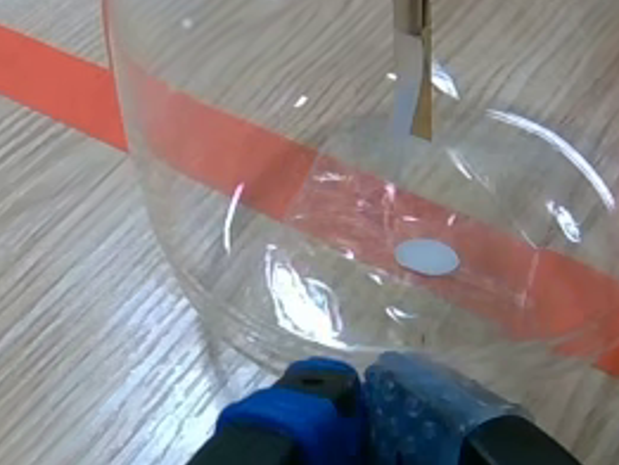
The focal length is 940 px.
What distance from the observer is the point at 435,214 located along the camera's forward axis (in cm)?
18.6

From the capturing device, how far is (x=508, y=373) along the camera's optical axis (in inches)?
6.25

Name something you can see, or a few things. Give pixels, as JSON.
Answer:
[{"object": "glass", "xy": [437, 60]}]

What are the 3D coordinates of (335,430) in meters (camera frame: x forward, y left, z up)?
(0.109, -0.003, -0.023)

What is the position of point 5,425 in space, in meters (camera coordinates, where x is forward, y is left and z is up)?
(0.166, 0.055, -0.035)

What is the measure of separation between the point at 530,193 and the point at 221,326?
6.6 centimetres

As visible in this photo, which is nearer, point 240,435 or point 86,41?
point 240,435

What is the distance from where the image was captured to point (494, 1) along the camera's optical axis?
0.234 metres

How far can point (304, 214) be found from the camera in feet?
0.626

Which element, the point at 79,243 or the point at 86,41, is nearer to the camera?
the point at 79,243

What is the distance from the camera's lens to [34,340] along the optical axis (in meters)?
0.179

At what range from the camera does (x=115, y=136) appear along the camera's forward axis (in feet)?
0.719

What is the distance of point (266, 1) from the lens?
0.807 feet

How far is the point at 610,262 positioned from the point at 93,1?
15.7cm

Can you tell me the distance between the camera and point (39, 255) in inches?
7.68

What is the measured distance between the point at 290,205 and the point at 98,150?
0.169 ft

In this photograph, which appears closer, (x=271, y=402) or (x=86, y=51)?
(x=271, y=402)

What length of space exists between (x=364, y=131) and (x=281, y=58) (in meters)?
0.035
